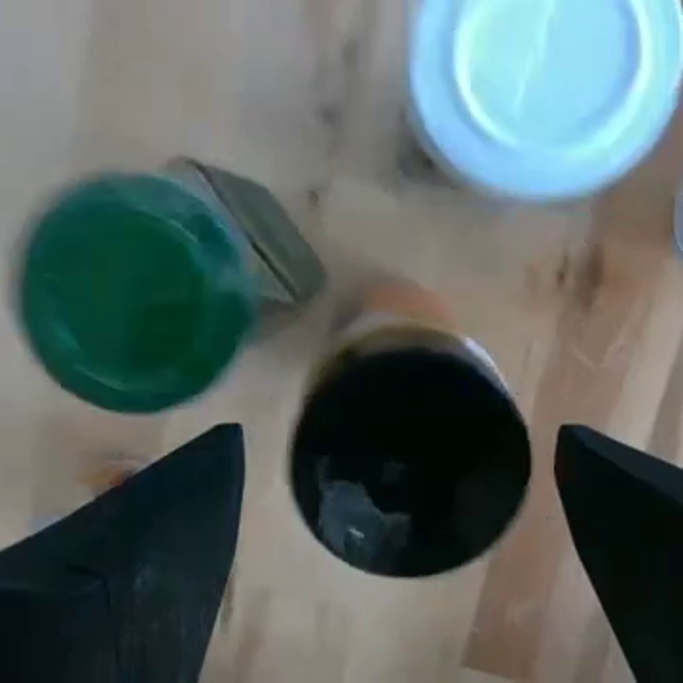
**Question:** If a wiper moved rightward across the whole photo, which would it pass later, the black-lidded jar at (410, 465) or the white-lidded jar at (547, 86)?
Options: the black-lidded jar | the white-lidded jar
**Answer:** the white-lidded jar

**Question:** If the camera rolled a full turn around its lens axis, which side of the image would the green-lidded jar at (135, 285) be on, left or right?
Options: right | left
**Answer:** left

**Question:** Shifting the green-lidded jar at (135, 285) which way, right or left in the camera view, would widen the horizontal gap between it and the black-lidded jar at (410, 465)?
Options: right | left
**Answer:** left

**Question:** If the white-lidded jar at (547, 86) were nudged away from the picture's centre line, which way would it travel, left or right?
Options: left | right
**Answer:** right

